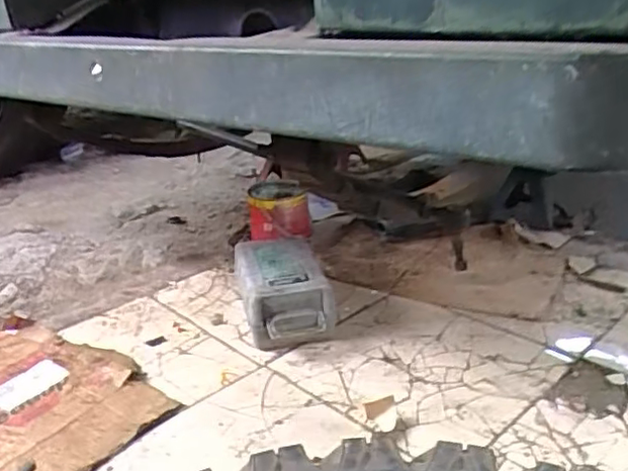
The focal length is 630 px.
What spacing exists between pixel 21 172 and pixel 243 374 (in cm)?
123.7

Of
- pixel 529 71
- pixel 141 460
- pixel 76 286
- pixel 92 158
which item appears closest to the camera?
pixel 529 71

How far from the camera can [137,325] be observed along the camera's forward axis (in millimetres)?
1241

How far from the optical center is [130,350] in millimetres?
1174

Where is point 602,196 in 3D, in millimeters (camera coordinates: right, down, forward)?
(652, -88, 1475)

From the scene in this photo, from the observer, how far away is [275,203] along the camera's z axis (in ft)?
4.632

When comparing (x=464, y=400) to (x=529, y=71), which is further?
(x=464, y=400)

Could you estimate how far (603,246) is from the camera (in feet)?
4.551

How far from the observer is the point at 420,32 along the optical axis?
0.612 meters

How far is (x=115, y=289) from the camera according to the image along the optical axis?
135.6 cm

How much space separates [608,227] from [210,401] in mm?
972

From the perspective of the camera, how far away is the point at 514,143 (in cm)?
54.0

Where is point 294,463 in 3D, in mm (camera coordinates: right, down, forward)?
(-20, 237, 658)

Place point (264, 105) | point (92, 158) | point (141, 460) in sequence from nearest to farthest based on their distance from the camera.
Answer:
point (264, 105) < point (141, 460) < point (92, 158)

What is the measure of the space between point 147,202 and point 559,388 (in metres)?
1.144

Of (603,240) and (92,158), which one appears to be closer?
(603,240)

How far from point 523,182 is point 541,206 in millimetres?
87

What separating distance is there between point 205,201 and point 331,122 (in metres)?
1.154

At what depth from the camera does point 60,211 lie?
1802mm

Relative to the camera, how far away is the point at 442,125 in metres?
0.570

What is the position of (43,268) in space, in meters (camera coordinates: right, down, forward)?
(-0.619, 0.075, 1.421)

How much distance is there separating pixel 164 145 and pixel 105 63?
46.9 cm
